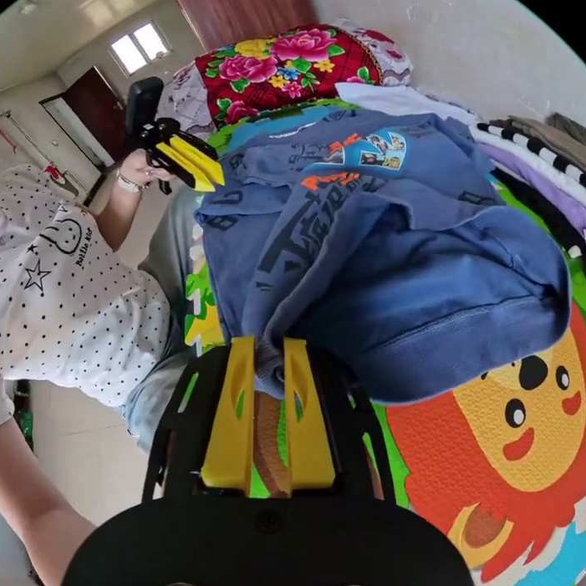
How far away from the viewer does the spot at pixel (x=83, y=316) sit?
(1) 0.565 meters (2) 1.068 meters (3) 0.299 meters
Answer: 3
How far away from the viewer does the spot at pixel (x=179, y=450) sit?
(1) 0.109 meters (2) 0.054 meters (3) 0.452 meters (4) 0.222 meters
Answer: 2
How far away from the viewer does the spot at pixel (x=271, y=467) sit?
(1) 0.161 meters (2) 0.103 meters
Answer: 1
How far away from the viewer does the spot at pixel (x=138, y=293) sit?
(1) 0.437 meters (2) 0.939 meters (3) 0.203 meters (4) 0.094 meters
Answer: 1
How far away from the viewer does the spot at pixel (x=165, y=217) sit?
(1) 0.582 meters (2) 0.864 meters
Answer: 1
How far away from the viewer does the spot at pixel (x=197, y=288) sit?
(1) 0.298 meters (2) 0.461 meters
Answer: 1
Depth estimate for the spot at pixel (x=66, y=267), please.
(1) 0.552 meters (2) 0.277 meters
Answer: 2
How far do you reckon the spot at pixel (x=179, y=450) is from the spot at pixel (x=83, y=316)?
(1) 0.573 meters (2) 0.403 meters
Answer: 2
